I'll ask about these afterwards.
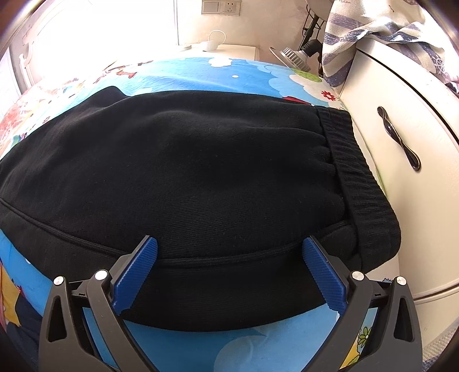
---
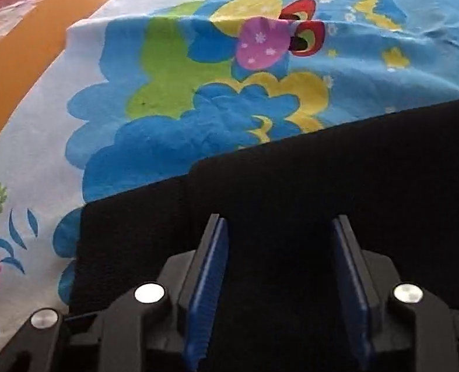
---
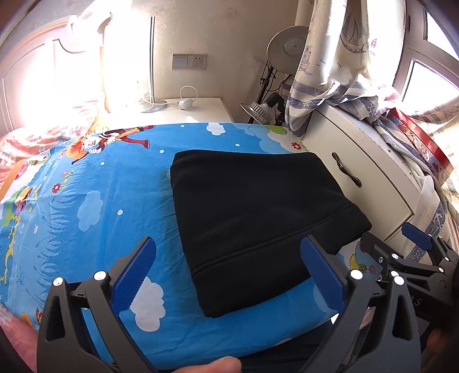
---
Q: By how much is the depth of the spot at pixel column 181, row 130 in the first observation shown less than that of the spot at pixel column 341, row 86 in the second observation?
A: 5.0 cm
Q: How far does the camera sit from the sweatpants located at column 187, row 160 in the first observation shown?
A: about 13.3 cm
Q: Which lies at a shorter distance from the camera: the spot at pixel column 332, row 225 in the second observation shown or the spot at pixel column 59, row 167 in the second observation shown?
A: the spot at pixel column 332, row 225 in the second observation shown
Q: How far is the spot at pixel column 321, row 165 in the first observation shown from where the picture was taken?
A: about 13.6 cm
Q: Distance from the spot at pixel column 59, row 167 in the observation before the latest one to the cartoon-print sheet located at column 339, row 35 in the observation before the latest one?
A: about 19.9 cm
